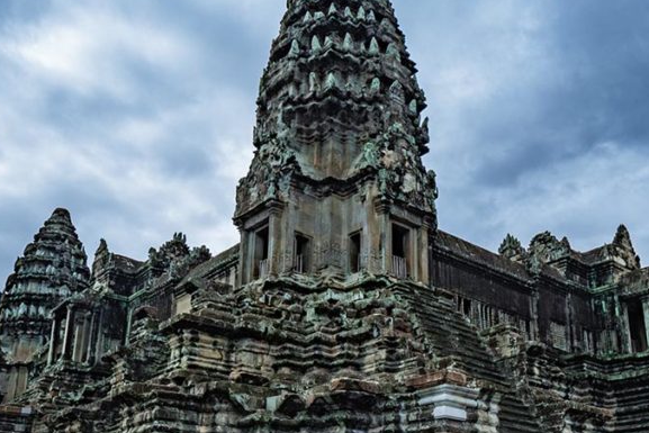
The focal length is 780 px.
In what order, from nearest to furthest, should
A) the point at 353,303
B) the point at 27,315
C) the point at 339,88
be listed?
the point at 353,303, the point at 339,88, the point at 27,315

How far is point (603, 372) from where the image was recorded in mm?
33690

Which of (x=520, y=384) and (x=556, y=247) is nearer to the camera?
(x=520, y=384)

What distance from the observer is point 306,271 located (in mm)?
28945

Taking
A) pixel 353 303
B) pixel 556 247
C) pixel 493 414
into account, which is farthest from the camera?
pixel 556 247

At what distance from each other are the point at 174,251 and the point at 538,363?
22968 mm

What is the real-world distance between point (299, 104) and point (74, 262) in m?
31.9

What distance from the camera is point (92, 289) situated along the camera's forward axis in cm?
4589

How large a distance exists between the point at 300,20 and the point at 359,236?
1099cm

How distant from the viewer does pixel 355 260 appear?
29.0m

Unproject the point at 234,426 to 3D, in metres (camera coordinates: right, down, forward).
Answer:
(-2.57, 6.04, 22.33)

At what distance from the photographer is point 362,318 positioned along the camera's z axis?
25.2 m

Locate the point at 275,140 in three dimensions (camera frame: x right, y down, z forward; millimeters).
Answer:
(-1883, -2944, 30721)

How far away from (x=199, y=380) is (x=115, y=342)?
2401cm

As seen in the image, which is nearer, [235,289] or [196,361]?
[196,361]

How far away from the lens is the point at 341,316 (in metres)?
25.7

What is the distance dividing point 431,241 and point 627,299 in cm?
1304

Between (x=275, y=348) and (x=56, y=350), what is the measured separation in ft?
83.8

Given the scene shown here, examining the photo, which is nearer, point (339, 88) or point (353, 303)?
point (353, 303)

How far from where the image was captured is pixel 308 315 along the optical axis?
2615 centimetres

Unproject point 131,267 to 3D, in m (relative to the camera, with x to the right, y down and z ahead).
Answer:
(-11.40, 3.04, 47.14)

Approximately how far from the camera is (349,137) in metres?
31.5

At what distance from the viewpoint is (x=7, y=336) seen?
177 feet
